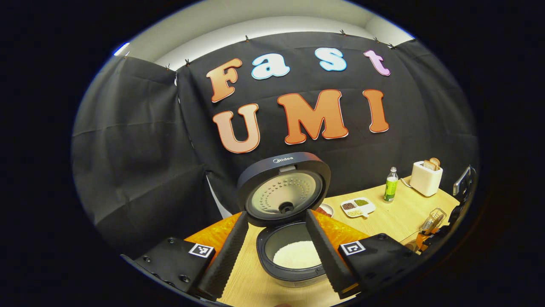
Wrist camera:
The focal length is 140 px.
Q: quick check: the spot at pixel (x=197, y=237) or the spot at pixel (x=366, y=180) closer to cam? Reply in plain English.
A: Pretty sure it's the spot at pixel (x=197, y=237).
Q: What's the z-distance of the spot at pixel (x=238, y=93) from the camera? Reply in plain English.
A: I'd say 79.7cm.
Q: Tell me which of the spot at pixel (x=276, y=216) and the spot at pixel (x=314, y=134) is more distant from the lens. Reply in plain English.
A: Looks like the spot at pixel (x=314, y=134).
